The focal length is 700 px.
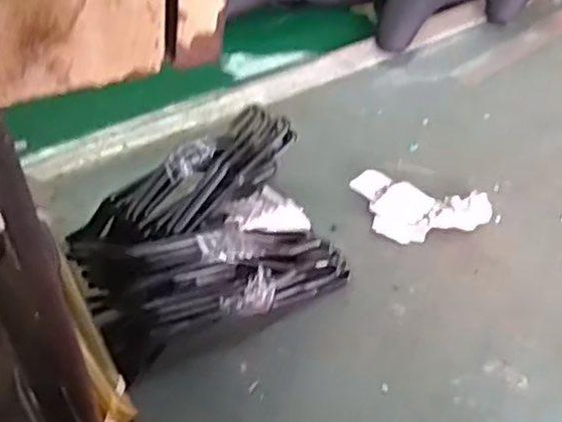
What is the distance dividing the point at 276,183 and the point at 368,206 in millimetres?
94

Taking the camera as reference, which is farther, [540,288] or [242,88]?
[242,88]

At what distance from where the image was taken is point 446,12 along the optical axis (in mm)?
906

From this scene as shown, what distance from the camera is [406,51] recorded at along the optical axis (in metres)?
0.84

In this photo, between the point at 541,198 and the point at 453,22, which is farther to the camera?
the point at 453,22

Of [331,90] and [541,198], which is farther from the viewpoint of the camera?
[331,90]

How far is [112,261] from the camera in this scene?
1.937ft

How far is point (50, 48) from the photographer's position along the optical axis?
193 mm

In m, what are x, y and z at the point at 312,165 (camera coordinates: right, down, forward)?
(0.032, -0.045, 0.697)

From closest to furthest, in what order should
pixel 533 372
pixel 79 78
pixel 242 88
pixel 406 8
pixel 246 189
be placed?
pixel 79 78 → pixel 533 372 → pixel 246 189 → pixel 242 88 → pixel 406 8

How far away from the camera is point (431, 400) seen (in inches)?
21.22

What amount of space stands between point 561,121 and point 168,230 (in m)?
0.46

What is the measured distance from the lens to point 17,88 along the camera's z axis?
0.20m

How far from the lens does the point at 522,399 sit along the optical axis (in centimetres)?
54.4

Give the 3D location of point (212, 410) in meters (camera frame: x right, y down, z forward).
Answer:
(-0.052, 0.150, 0.531)

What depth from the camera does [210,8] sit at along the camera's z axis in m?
0.21

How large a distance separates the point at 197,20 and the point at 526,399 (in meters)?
0.45

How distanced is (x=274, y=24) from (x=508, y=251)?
473mm

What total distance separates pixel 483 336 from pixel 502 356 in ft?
0.07

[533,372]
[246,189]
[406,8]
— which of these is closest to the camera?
[533,372]

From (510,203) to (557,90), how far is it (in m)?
0.20

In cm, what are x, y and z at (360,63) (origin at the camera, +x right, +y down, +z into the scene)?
(9.5, -17.6, 83.4)

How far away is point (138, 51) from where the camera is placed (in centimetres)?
21.0
